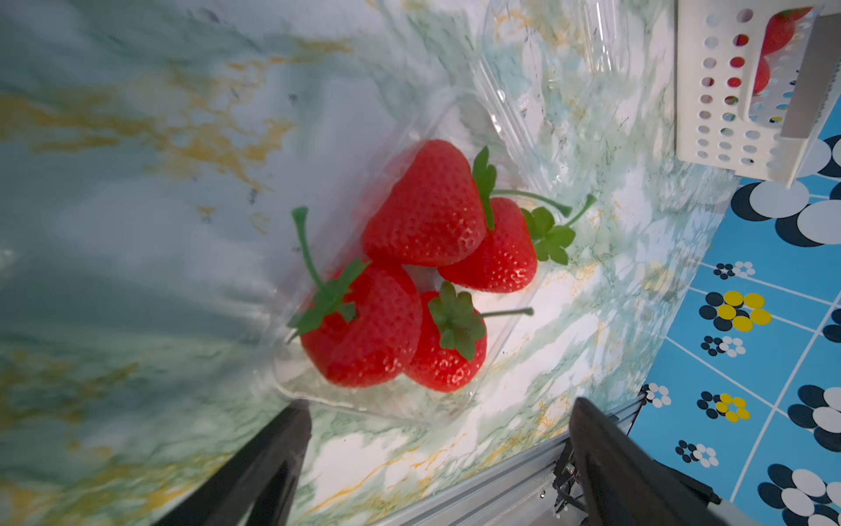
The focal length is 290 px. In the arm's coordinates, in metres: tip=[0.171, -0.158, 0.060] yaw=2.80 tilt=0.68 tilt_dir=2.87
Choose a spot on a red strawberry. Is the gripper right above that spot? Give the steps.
Red strawberry: at (427, 229)
Where the gripper would land: (400, 374)
Gap right in the image ≈ 0.014 m
Gap up in the image ≈ 0.051 m
Image right, in the arm's axes = (cos(yaw), sin(yaw)) = (cos(2.80), sin(2.80)) = (-0.942, 0.335)
Image up, in the arm's axes = (-sin(yaw), cos(yaw)) = (-0.335, -0.942)
Move = gap right × image right + gap up × image up = 0.014 × (-0.942, 0.335) + 0.051 × (-0.335, -0.942) = (-0.030, -0.043) m
New position = tip + move = (0.171, -0.158) + (-0.030, -0.043) = (0.141, -0.201) m
Distance to move = √((-0.030)² + (-0.043)²) = 0.052 m
Lined up (within 0.02 m)? 0.052 ≥ 0.02, so no
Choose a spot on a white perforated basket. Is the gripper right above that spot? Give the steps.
White perforated basket: at (731, 121)
Where the gripper would land: (400, 374)
Gap right in the image ≈ 0.298 m
Gap up in the image ≈ 0.073 m
Image right, in the arm's axes = (cos(yaw), sin(yaw)) = (cos(2.80), sin(2.80)) = (-0.942, 0.335)
Image up, in the arm's axes = (-sin(yaw), cos(yaw)) = (-0.335, -0.942)
Move = gap right × image right + gap up × image up = 0.298 × (-0.942, 0.335) + 0.073 × (-0.335, -0.942) = (-0.305, 0.031) m
New position = tip + move = (0.171, -0.158) + (-0.305, 0.031) = (-0.134, -0.127) m
Distance to move = √((-0.305)² + 0.031²) = 0.307 m
Lined up (within 0.02 m)? 0.307 ≥ 0.02, so no
